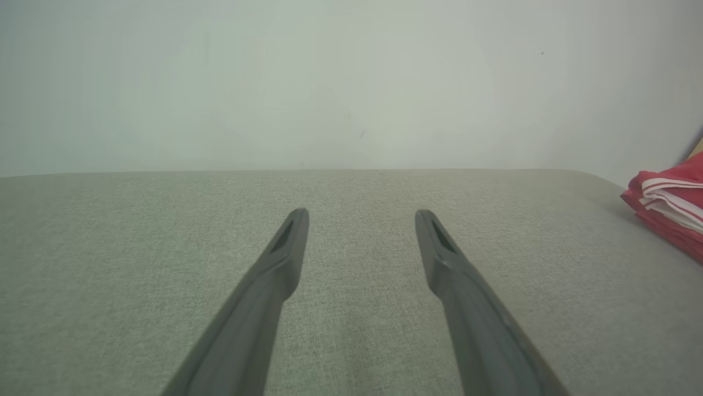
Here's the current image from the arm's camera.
Prompt: How far from the camera would you say the pale wall at (329, 82) is?
(A) 140.0 centimeters
(B) 240.1 centimeters
(C) 47.6 centimeters
(D) 81.6 centimeters
Response: C

Prompt: In terms of distance to the camera, which is greater: pixel (106, 313) or pixel (163, 95)?
(A) pixel (106, 313)
(B) pixel (163, 95)
Response: B

Prompt: Estimate how far from the lens pixel (427, 371) is.
(A) 8.1 centimeters
(B) 14.5 centimeters
Response: B

Prompt: Is pixel (477, 152) less than 34 centimeters out from the lens?
(A) No
(B) Yes
Response: A

Prompt: Quick check: how far is pixel (106, 313) from the pale wall at (329, 82)?
(A) 45.0 centimeters
(B) 13.9 centimeters
(C) 7.7 centimeters
(D) 25.0 centimeters
Response: A

